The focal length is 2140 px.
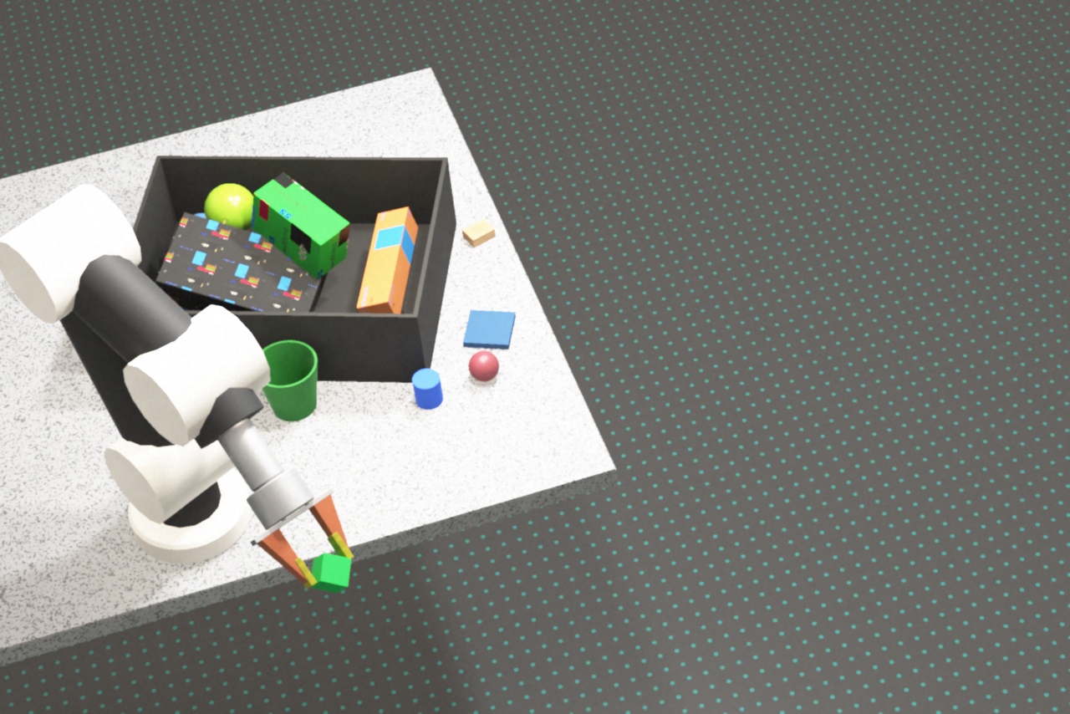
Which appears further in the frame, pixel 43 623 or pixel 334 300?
pixel 334 300

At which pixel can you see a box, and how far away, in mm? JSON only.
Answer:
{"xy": [388, 262], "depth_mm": 2776}

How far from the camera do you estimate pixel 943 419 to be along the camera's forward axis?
11.776 feet

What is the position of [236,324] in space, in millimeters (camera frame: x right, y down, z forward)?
(-327, -35, 2345)

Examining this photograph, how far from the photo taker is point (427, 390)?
105.24 inches

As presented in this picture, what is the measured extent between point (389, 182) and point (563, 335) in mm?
961

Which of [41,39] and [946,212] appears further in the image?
[41,39]

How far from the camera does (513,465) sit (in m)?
2.625

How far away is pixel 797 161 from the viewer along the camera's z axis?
4065 mm

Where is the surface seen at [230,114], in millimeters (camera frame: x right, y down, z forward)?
(-613, -487, 4294)

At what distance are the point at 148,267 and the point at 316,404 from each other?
327 millimetres

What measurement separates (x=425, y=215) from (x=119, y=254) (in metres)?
0.644

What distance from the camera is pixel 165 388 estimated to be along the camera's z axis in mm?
2293

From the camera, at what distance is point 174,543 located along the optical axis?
2535 millimetres

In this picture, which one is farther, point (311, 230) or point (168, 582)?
point (311, 230)

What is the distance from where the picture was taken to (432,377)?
2684 millimetres

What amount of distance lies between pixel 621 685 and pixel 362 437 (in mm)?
796

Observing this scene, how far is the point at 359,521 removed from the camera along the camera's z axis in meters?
2.582
